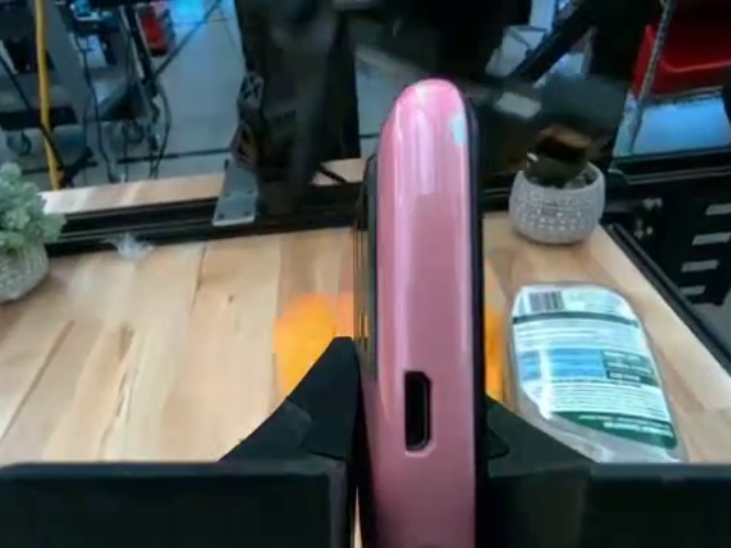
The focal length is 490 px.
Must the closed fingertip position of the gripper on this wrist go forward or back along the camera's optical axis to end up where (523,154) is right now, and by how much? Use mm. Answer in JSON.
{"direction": "forward", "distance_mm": 129}

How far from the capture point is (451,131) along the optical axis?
0.219ft

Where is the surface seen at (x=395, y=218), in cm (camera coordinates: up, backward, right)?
(0.7, -6.6, 0.4)

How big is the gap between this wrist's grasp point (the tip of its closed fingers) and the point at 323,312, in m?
0.363

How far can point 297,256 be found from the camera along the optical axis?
54.9 cm

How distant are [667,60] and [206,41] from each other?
3.594 metres

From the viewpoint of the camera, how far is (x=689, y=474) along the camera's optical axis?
37 mm

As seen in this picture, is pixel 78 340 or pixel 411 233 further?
pixel 78 340

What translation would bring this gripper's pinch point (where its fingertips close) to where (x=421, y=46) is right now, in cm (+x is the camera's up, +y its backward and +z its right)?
(12.5, -12.0, 2.2)

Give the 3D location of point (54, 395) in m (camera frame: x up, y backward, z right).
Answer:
(-0.106, -0.411, -0.272)

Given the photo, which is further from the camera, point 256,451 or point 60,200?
point 60,200

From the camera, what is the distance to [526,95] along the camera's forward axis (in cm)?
21.4

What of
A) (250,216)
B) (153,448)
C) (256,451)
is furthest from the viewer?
(250,216)

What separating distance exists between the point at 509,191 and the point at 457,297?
1.870ft

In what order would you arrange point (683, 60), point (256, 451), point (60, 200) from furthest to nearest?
1. point (683, 60)
2. point (60, 200)
3. point (256, 451)

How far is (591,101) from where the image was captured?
215 mm

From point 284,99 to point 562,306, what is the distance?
328mm

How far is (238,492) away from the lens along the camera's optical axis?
3.4cm

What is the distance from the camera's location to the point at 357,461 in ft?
0.236

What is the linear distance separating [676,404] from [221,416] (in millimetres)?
345

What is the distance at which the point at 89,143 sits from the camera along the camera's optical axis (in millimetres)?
2212

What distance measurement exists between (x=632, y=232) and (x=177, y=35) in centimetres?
415.1

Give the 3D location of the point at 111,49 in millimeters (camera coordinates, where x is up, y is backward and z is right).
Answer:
(1217, -2586, -1374)

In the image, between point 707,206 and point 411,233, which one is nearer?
point 411,233

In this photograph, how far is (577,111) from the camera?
216mm

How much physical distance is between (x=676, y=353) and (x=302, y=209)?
0.402m

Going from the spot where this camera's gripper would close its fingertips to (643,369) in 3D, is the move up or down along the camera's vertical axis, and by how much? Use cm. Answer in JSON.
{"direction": "down", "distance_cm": 4.5}
